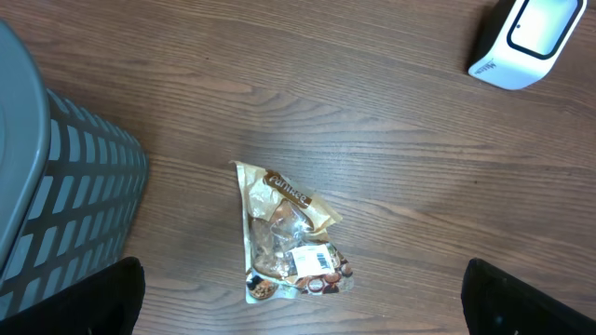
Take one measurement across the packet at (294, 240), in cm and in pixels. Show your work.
Real size ≈ 16.0 cm
Opposite edges: (289, 180), (299, 293)
Size in the image = √((299 − 289)² + (293 − 180)²) = 113 px
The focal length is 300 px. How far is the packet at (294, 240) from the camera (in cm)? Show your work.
Distance = focal length × real size / size in the image = 300 × 16.0 / 113 = 42.5 cm
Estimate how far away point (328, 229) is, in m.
0.434
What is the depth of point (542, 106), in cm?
46.9
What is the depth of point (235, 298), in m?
0.418
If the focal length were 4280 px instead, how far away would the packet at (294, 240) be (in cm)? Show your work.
Distance = focal length × real size / size in the image = 4280 × 16.0 / 113 = 606.0 cm
